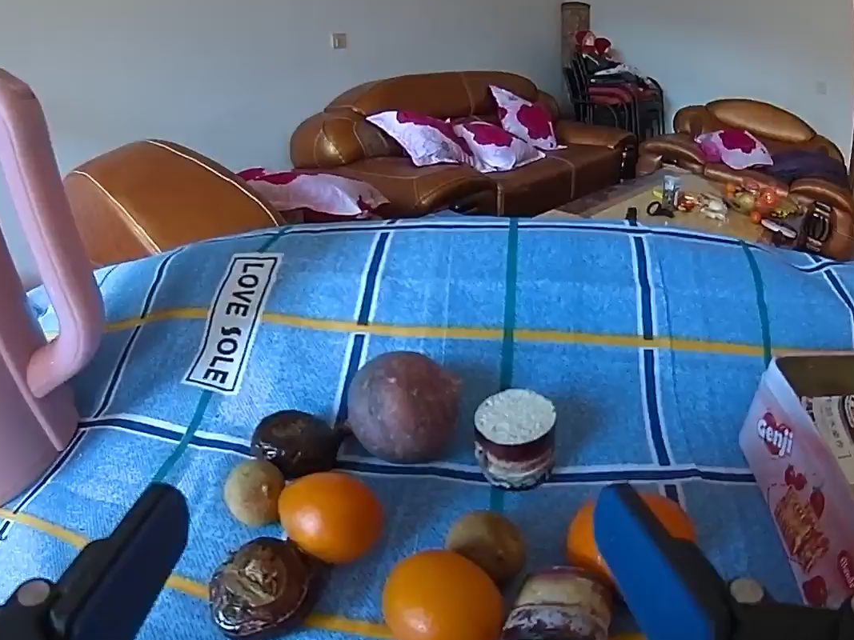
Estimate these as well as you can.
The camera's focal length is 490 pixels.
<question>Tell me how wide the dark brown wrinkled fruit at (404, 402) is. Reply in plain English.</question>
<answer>My estimate is 0.046 meters.</answer>
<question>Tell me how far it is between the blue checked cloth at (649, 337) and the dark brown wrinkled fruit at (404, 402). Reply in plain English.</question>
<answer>Around 0.144 meters.</answer>
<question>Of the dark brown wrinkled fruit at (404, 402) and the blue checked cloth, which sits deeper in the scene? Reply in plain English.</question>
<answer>The blue checked cloth is the farther one.</answer>
